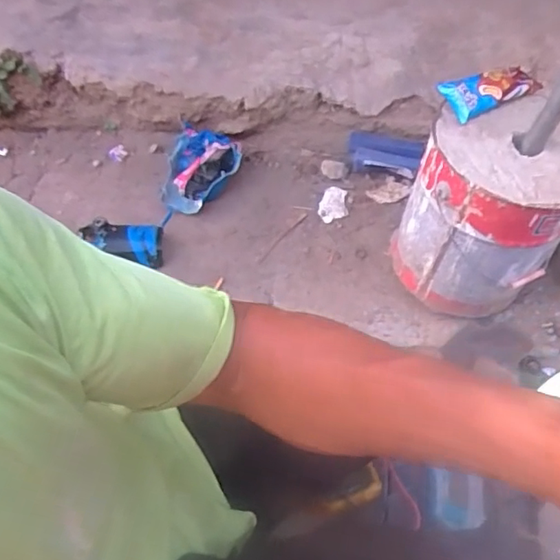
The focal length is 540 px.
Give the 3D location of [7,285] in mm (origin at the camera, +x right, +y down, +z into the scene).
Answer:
(-133, 3, 263)

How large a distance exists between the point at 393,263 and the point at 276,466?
51.7 centimetres

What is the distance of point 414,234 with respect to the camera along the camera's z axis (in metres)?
1.03

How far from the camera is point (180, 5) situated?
145.3 centimetres

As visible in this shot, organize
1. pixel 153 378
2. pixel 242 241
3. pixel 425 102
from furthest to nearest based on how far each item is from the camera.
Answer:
1. pixel 425 102
2. pixel 242 241
3. pixel 153 378

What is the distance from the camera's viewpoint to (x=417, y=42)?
138.0 centimetres

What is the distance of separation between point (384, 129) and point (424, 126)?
98 millimetres

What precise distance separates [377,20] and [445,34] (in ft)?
0.60

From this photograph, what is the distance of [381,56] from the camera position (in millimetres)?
1333

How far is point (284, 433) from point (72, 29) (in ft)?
4.64

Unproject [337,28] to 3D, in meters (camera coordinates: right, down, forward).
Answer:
(0.143, -0.624, 1.342)

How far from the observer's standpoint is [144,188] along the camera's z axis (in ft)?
4.16

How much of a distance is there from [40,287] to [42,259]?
0.64 inches

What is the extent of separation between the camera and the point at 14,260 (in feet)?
0.88

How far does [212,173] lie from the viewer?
1.29 metres

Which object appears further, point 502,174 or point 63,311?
point 502,174

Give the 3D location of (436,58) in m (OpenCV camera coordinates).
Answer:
(0.395, -0.560, 1.365)

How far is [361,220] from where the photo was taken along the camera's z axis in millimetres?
1265

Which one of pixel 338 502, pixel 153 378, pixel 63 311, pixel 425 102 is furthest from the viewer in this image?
pixel 425 102

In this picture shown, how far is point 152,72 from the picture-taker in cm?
137.1

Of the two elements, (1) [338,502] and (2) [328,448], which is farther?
(1) [338,502]

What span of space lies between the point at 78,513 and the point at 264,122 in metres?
1.24

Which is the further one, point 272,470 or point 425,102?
point 425,102
